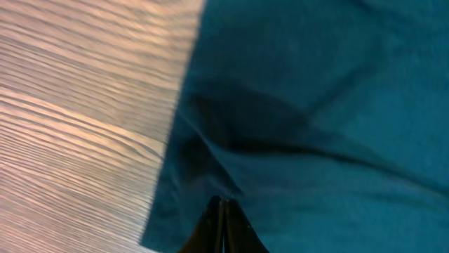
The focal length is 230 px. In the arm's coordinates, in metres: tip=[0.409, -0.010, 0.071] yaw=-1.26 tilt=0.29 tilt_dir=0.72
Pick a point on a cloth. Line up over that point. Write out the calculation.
Cloth: pixel (309, 137)
Spot straight below the gripper: (236, 152)
Offset right in the image ≈ 0.052 m
Offset up in the image ≈ 0.014 m
Image right, in the arm's axes = (cos(yaw), sin(yaw)) = (cos(-1.26), sin(-1.26)) = (0.306, -0.952)
Image up, in the arm's axes = (-sin(yaw), cos(yaw)) = (0.952, 0.306)
Move = offset right × image right + offset up × image up = 0.052 × (0.306, -0.952) + 0.014 × (0.952, 0.306) = (0.029, -0.045) m
Goal = tip + move = (0.409, -0.010) + (0.029, -0.045) = (0.438, -0.055) m
Distance to move = √(0.029² + (-0.045)²) = 0.054 m
Lined up to begin with (within 0.02 m)? 0.054 ≥ 0.02, so no
